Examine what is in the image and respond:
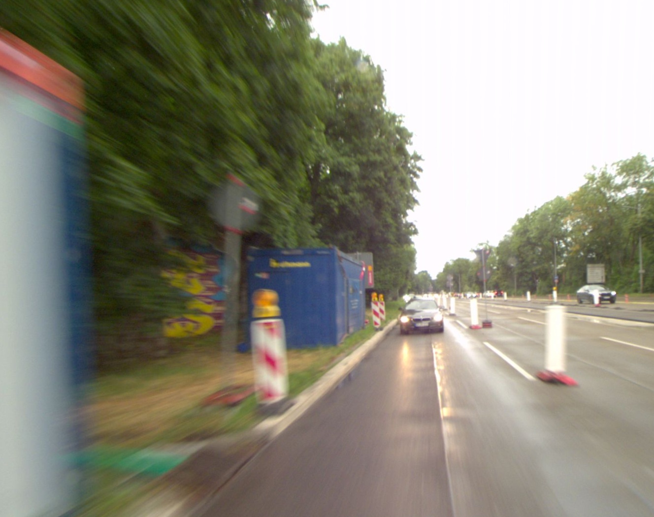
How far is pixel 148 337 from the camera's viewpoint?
27.5ft

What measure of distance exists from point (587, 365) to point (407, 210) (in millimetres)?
33497

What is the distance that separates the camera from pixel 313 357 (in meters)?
12.0

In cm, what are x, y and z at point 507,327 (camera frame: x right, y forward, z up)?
(803, 1850, -299)

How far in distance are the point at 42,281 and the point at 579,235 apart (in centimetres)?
5916

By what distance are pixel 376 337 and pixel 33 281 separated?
14168 millimetres

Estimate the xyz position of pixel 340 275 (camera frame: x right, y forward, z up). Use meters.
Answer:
(0.52, 13.34, -0.50)

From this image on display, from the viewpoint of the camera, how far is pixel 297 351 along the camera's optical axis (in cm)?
1265

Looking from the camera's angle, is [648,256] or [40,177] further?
[648,256]

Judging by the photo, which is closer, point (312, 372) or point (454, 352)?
point (312, 372)

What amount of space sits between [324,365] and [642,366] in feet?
22.2

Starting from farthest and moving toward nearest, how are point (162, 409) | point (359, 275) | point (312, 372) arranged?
point (359, 275) > point (312, 372) > point (162, 409)

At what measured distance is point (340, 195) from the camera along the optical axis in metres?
28.6

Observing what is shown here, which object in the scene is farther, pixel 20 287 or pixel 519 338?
pixel 519 338

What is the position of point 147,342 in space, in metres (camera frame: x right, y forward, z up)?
(-2.80, 8.09, -1.40)

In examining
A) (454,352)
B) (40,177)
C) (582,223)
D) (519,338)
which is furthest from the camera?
(582,223)

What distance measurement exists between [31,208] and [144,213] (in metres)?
4.09

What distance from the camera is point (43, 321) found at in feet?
9.78

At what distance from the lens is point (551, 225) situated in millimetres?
72805

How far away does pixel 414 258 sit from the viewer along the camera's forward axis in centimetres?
5125

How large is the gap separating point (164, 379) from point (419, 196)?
3734cm

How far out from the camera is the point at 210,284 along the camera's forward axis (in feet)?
61.1

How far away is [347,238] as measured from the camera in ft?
106
